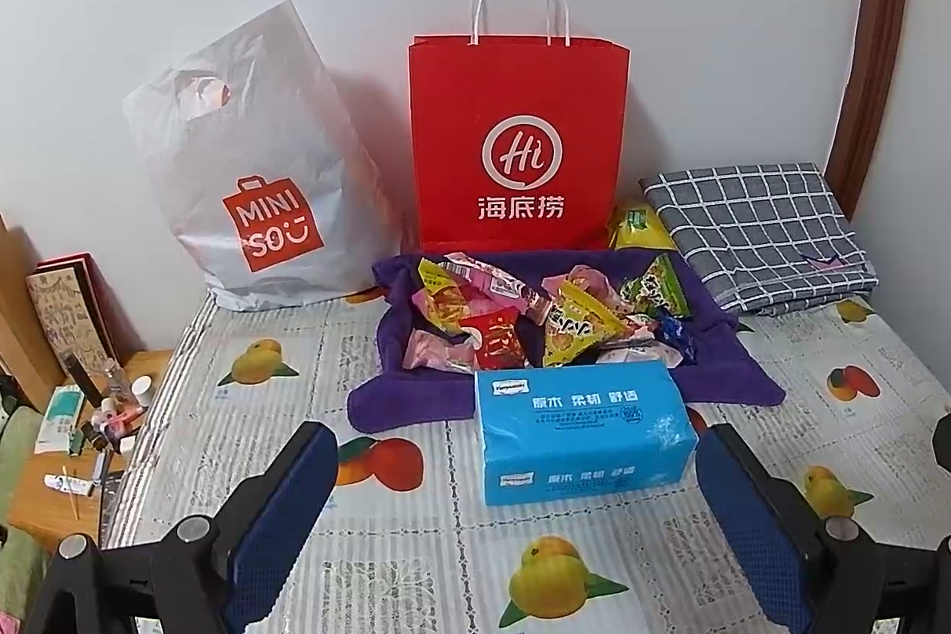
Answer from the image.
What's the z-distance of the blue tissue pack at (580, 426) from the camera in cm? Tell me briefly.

In this image, the depth of the blue tissue pack at (580, 426) is roughly 32.0 cm.

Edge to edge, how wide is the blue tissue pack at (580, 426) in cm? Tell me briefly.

Edge to edge, the blue tissue pack at (580, 426) spans 9.8 cm.

